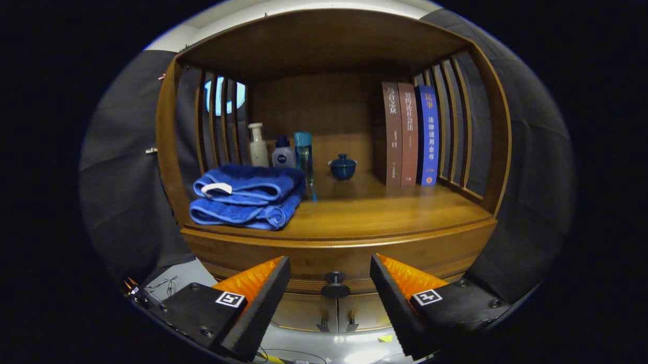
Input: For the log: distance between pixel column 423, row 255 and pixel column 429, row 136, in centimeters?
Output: Estimated: 27.9 centimeters.
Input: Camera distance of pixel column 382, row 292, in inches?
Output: Roughly 3.6 inches.
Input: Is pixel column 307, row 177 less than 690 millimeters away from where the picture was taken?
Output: Yes.
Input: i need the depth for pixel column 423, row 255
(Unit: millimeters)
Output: I'd estimate 185 millimeters.
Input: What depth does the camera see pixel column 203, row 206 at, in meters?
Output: About 0.216 meters.
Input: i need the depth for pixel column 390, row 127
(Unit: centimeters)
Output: Roughly 32.6 centimeters.
